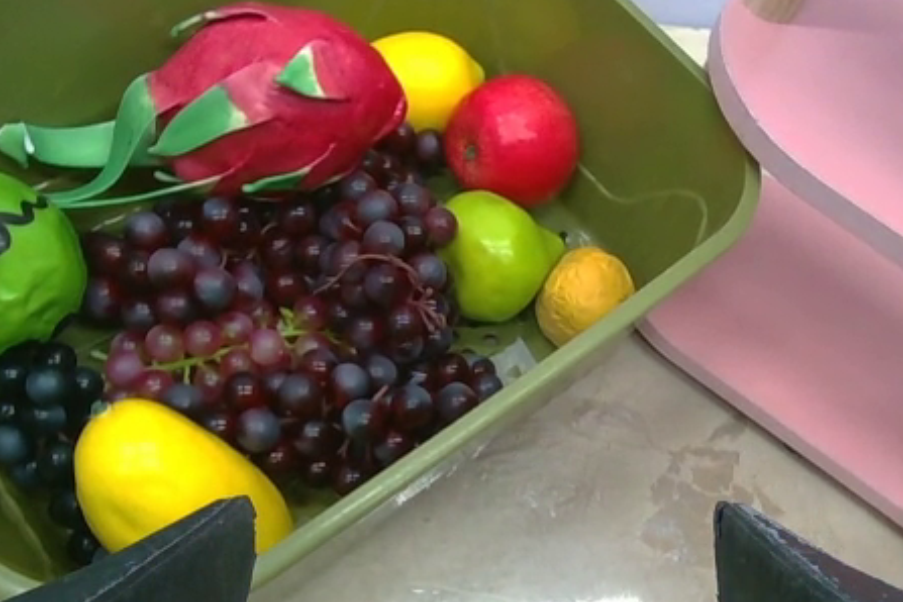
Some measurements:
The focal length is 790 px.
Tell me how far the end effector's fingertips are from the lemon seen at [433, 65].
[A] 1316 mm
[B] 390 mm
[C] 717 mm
[B] 390 mm
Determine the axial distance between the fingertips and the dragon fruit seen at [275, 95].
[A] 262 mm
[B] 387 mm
[A] 262 mm
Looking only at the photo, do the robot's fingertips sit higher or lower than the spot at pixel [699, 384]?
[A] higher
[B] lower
[B] lower
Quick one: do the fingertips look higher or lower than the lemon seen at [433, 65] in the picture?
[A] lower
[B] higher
[A] lower
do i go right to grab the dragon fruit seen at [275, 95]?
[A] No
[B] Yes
[A] No
